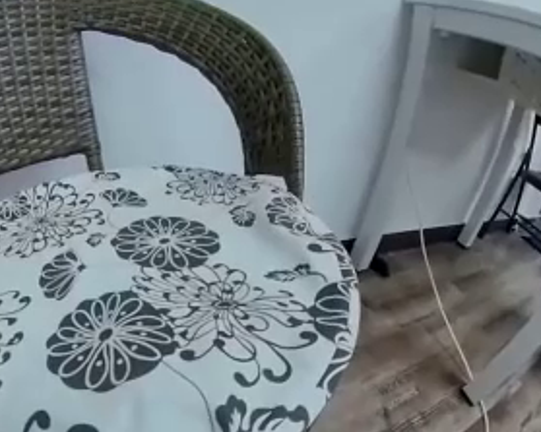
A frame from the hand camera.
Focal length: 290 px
Between the spot at (408, 297) and the spot at (130, 155), the more distant from the lens is the spot at (408, 297).
Looking through the camera, the spot at (417, 277) is about 100.5cm away.
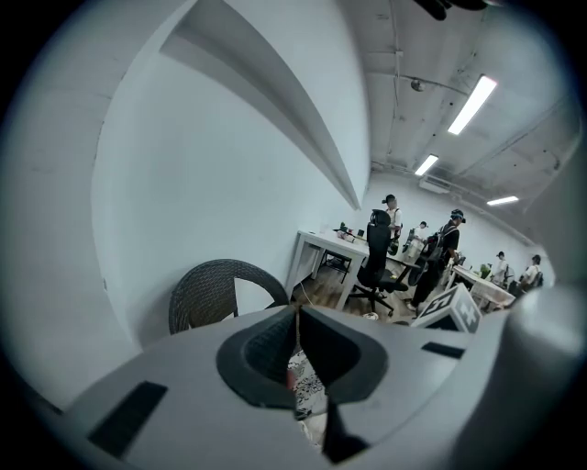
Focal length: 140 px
Between the chair located at (215, 292) and the spot at (390, 132), the more distant from the lens is the spot at (390, 132).
Looking through the camera, the spot at (350, 283) is about 100.9cm away.
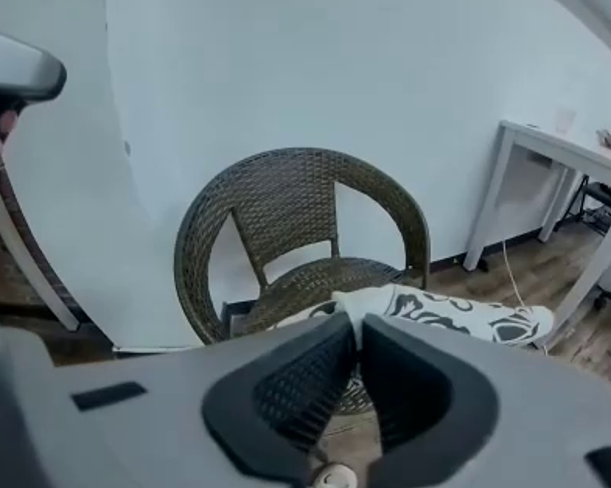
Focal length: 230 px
Between the spot at (187, 33) and the spot at (168, 330), the more distant from the lens is the spot at (168, 330).
Looking through the camera, the chair located at (299, 221) is about 62.3cm away.
